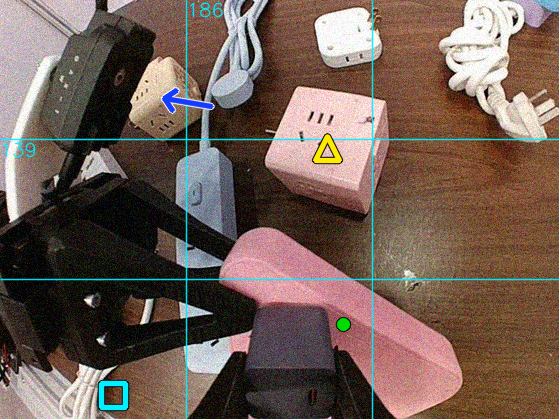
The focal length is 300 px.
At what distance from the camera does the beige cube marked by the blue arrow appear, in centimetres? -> About 24.0 cm from the camera.
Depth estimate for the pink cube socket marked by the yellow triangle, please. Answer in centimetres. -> Maybe 16.1 cm.
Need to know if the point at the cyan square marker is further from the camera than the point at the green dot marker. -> yes
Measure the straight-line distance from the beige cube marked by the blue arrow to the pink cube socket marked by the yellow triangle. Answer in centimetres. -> I'd say 16.7 cm.
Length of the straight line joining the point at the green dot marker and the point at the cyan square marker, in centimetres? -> 28.9 cm or so.
